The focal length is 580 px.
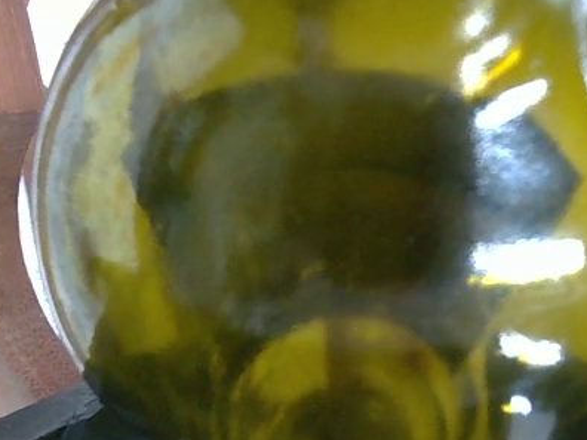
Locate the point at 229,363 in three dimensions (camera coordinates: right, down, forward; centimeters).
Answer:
(-0.8, 1.8, 7.4)

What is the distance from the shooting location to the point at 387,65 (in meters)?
0.067

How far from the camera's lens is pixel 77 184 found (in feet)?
0.270

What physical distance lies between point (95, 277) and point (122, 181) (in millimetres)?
14

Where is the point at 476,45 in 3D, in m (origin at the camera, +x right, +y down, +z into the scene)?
(0.021, -0.020, 0.068)

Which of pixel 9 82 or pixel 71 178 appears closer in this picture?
pixel 71 178

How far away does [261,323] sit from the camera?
0.236 ft

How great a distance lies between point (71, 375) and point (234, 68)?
105 mm

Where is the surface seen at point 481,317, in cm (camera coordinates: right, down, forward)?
(2.3, 1.2, 6.8)

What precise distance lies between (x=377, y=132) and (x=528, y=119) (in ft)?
0.062

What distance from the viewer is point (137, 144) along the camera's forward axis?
0.254 ft

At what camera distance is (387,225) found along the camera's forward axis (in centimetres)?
6.8

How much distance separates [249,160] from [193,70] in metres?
0.013

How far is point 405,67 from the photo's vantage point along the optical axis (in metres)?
0.067

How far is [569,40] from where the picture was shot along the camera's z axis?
6.9 centimetres

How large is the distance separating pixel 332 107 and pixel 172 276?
0.029 m

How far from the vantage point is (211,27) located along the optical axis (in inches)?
2.84

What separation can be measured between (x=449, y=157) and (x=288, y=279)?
0.024 metres

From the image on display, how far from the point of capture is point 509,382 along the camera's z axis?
0.231 ft

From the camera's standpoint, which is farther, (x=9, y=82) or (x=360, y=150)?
(x=9, y=82)
